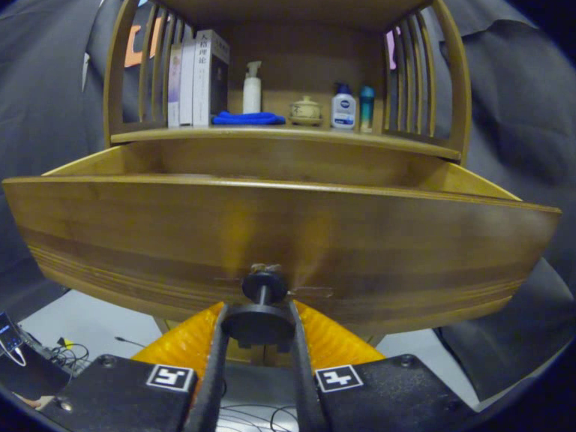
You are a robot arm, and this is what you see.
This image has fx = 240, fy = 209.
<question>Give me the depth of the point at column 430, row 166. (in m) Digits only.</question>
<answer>0.325</answer>
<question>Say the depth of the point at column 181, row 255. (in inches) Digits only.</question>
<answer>5.5</answer>
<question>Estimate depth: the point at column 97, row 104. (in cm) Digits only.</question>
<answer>69.8</answer>
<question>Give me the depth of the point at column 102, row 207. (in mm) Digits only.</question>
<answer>122</answer>
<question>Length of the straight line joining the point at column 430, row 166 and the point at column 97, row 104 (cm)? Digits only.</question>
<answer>122.5</answer>
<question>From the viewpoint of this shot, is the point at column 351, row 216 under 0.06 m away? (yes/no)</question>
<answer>No.</answer>
